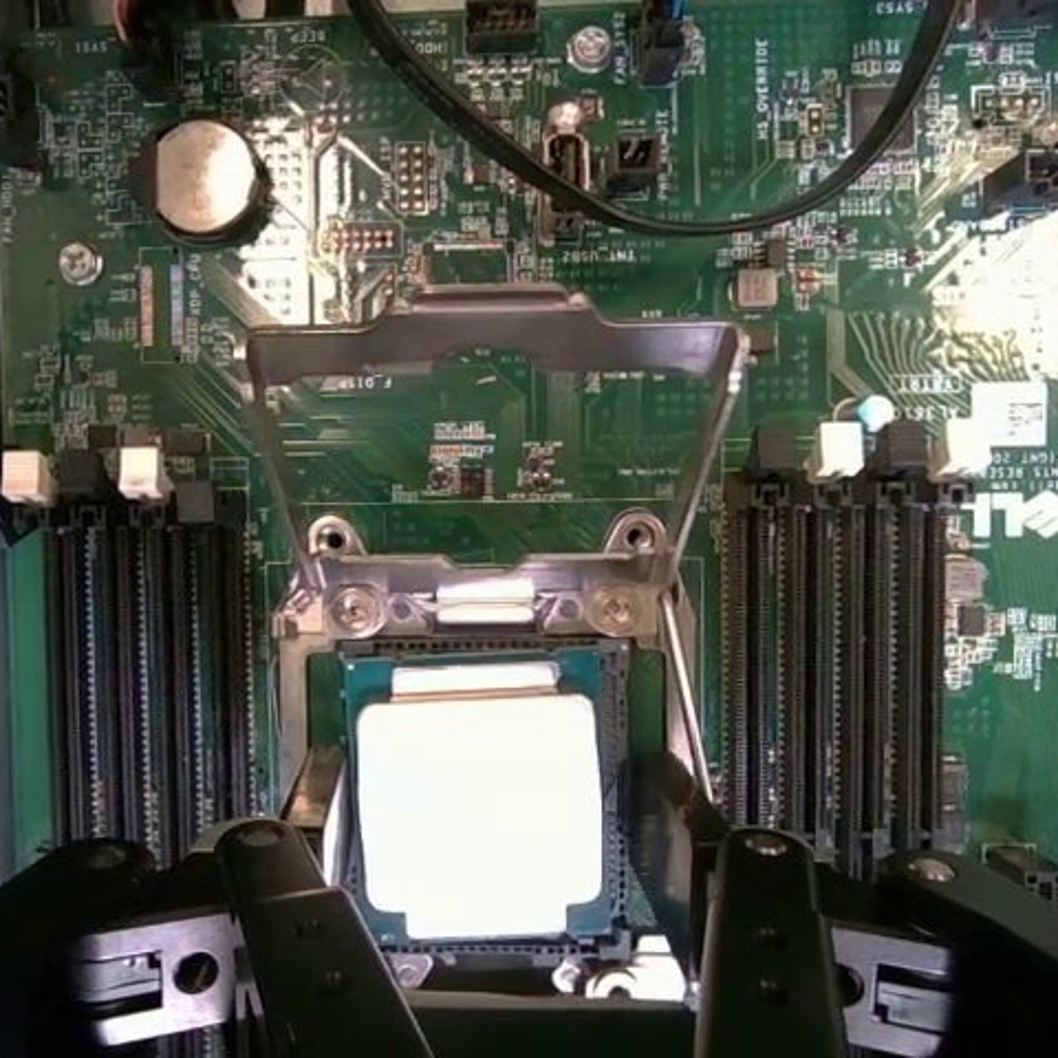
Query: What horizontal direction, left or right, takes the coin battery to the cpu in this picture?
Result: right
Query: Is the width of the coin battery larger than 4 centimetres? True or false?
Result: false
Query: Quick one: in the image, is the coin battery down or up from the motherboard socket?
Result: up
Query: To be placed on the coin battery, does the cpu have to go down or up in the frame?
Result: up
